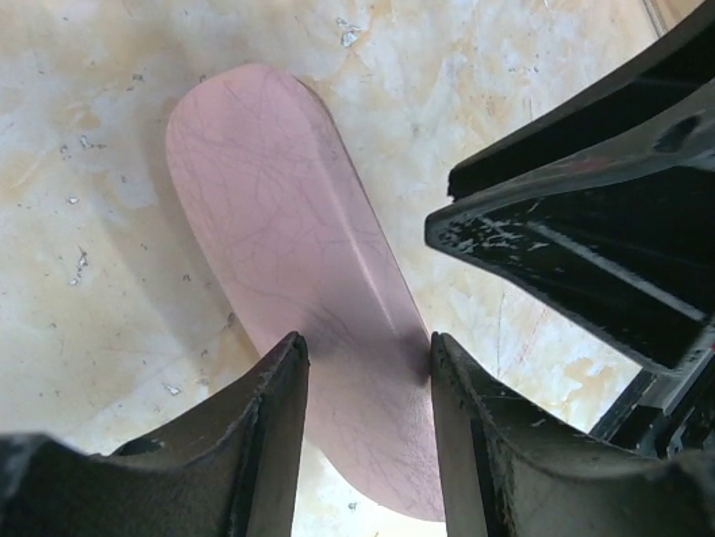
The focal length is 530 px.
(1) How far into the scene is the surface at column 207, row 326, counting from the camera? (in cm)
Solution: 19.3
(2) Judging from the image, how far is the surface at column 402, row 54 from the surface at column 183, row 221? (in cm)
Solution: 12.5
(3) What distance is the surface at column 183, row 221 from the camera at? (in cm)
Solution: 18.8
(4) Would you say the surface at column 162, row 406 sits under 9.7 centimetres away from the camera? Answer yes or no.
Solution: No.
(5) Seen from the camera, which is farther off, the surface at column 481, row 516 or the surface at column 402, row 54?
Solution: surface at column 402, row 54
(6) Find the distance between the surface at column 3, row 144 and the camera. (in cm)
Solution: 15.9
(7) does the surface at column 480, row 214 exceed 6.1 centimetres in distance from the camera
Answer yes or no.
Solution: Yes.
